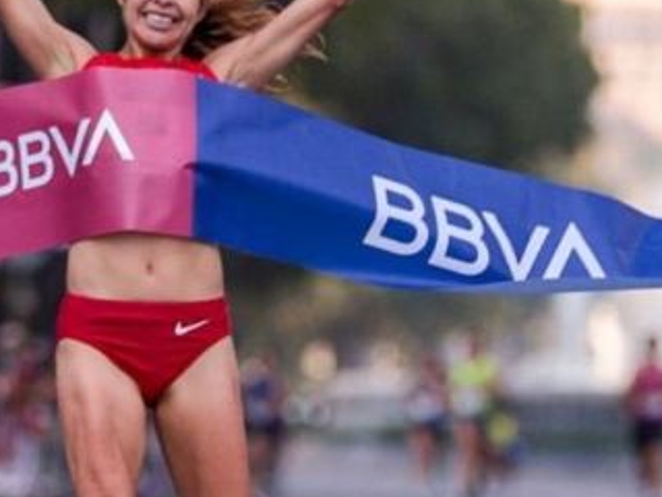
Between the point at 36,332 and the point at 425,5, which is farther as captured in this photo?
the point at 425,5

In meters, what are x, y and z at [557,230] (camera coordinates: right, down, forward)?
(0.60, -0.05, 11.20)

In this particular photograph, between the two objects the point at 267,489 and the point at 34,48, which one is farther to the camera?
the point at 267,489

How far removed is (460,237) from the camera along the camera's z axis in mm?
11051

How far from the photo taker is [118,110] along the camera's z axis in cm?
1037

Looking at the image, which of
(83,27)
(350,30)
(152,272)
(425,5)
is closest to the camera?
(152,272)

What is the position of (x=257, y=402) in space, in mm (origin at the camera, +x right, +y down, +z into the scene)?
(-911, 1914, 52287)

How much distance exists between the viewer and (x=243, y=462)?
10.1 metres

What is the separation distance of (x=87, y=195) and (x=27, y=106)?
36 cm

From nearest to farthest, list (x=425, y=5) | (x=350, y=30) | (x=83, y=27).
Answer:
(x=83, y=27) < (x=350, y=30) < (x=425, y=5)

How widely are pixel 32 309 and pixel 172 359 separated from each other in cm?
4776

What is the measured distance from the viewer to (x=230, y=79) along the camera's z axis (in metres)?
10.5

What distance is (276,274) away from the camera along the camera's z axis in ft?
234

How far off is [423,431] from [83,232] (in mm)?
41517

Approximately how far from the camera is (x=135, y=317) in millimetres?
9957

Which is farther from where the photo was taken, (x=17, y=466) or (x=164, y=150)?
(x=17, y=466)

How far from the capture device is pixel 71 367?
9.97 m

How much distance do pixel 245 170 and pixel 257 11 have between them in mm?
407

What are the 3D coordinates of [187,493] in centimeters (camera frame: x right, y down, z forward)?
(-35, 59, 1015)

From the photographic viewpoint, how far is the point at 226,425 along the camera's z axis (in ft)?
33.1

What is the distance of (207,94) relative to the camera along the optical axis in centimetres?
1038

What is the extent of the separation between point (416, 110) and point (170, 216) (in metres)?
67.7

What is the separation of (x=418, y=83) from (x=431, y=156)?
6581 centimetres
